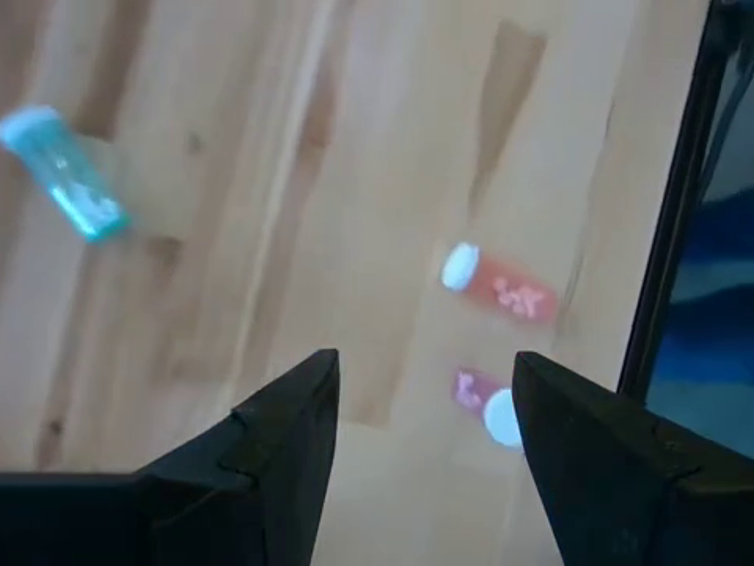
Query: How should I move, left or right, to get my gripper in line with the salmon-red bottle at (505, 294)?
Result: I'd say right.
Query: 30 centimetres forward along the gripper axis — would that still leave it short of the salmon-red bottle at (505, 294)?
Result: no
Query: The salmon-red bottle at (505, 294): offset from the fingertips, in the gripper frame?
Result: You'd move 6.0 centimetres right, 5.6 centimetres down and 19.6 centimetres forward.
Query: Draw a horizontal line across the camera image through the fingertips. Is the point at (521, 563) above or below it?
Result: In the camera image, the point at (521, 563) is below the fingertips.
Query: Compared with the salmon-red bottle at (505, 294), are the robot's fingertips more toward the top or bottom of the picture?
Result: The robot's fingertips are nearer the bottom of the picture than the salmon-red bottle at (505, 294).
